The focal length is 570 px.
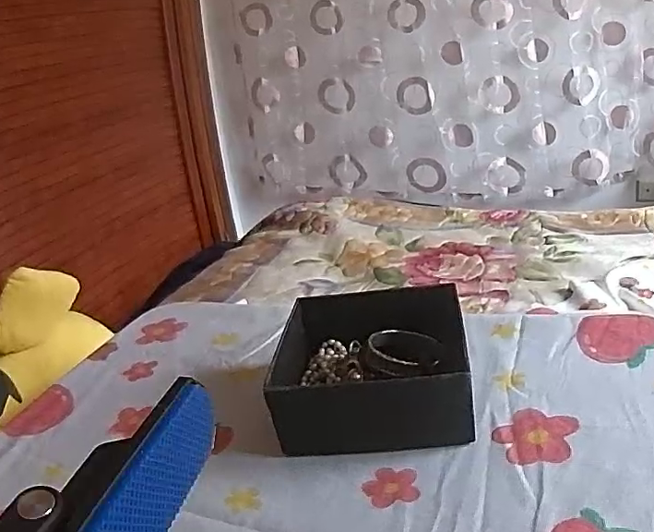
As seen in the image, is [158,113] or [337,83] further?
[337,83]

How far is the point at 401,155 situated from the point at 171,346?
183.9cm

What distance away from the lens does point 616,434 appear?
1.036 ft

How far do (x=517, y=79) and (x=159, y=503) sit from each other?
2137mm

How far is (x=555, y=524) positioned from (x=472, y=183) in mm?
2031

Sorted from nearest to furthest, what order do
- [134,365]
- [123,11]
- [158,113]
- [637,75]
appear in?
[134,365]
[123,11]
[158,113]
[637,75]

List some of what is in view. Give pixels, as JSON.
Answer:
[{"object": "dark bangle", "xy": [406, 347]}]

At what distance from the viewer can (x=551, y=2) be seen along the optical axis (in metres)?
1.795

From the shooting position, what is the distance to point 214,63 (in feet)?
7.781

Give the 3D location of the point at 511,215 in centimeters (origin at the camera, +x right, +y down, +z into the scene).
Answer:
(49.0, -13.3, 145.6)

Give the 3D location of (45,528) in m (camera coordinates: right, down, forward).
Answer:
(-0.043, 0.038, 0.070)

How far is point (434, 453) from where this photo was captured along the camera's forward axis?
1.131 ft

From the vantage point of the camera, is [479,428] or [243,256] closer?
[479,428]

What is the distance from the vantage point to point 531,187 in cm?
210.6

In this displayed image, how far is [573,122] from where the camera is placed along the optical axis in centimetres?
194.8

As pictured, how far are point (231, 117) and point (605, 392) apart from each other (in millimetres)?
2303

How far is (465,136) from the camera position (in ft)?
6.960

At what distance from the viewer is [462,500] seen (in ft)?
0.990
